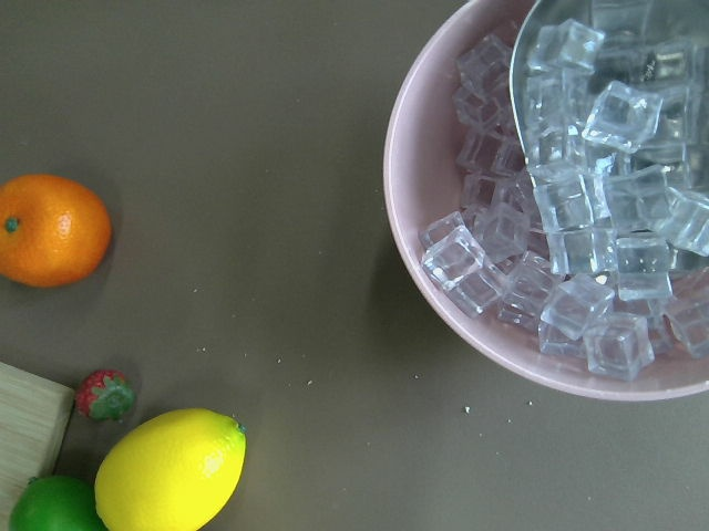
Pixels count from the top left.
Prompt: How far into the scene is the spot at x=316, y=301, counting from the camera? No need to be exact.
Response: roughly 331 millimeters

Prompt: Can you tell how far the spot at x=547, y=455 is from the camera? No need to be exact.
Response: roughly 304 millimeters

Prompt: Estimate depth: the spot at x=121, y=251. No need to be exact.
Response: roughly 353 millimeters

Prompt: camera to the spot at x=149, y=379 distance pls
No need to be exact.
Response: roughly 341 millimeters

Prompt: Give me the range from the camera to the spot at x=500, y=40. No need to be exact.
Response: roughly 262 millimeters

